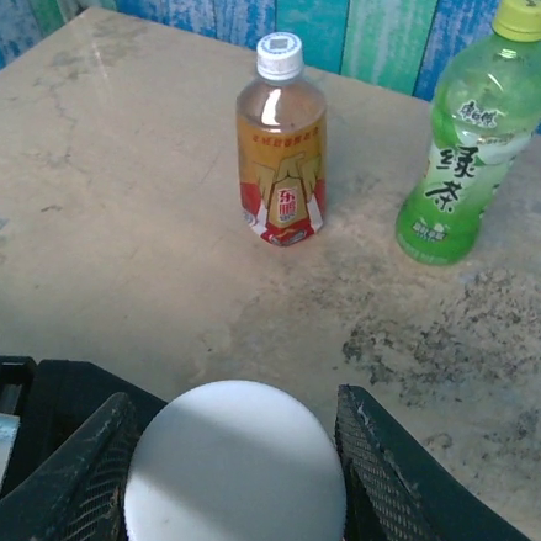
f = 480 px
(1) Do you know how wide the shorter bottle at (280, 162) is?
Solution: about 6.6 centimeters
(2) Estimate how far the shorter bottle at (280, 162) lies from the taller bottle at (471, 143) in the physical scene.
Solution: about 12.7 centimeters
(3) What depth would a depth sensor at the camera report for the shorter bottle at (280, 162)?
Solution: about 35.5 centimeters
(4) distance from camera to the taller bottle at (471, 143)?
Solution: about 30.5 centimeters
